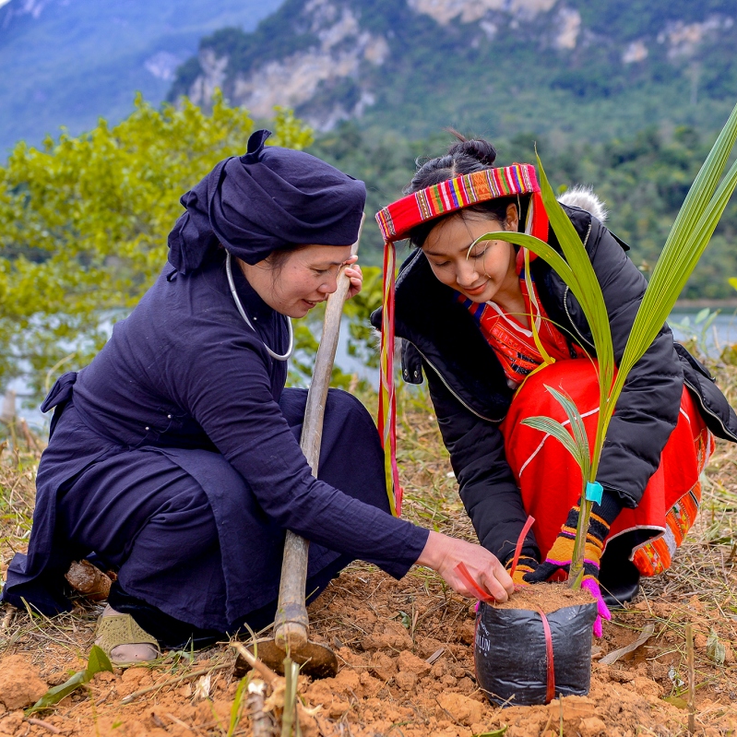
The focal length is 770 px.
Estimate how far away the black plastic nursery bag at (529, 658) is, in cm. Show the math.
Opposite edges: (474, 653), (590, 653)
Real span ≈ 20.9 cm
Apparent span = 590 − 474 = 116 px
Depth = focal length × real span ÷ apparent span = 770 × 20.9 ÷ 116 = 138.7 cm
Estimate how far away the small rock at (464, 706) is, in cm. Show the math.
Opposite edges: (436, 698), (482, 718)
Real span ≈ 8.9 cm
Apparent span = √((482 − 436)² + (718 − 698)²) = 50 px
Depth = focal length × real span ÷ apparent span = 770 × 8.9 ÷ 50 = 137.1 cm
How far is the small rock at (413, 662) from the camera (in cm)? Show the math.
Opposite edges: (397, 657), (426, 674)
Real span ≈ 6.9 cm
Apparent span = √((426 − 397)² + (674 − 657)²) = 34 px
Depth = focal length × real span ÷ apparent span = 770 × 6.9 ÷ 34 = 156.3 cm
